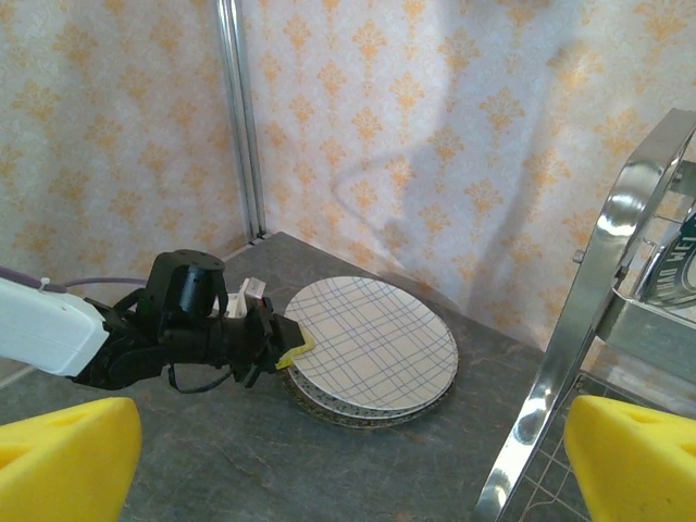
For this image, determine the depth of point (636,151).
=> about 250 mm
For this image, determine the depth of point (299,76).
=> about 724 mm
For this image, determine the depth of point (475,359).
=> about 648 mm
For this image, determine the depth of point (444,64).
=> about 564 mm
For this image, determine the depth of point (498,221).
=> about 616 mm
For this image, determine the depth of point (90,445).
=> about 76 mm
